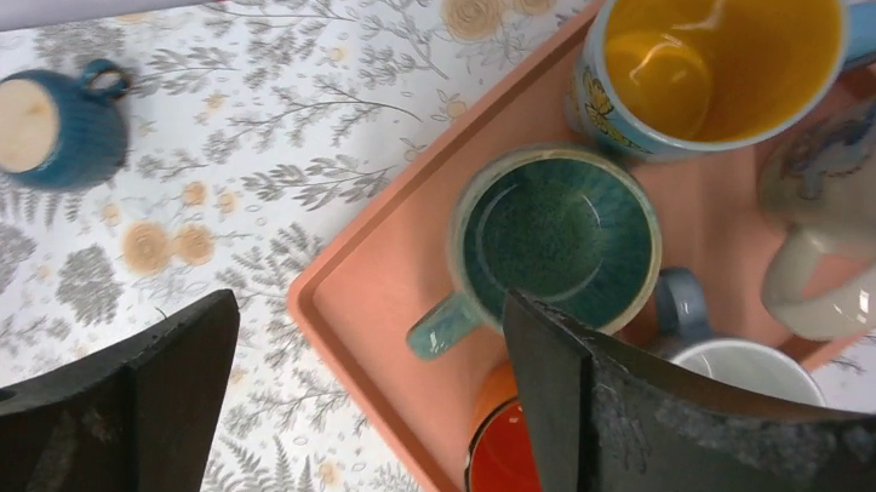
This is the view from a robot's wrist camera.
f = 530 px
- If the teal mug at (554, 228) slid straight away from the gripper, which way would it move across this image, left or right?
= right
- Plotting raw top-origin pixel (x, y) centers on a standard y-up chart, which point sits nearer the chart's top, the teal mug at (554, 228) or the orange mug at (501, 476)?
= the orange mug
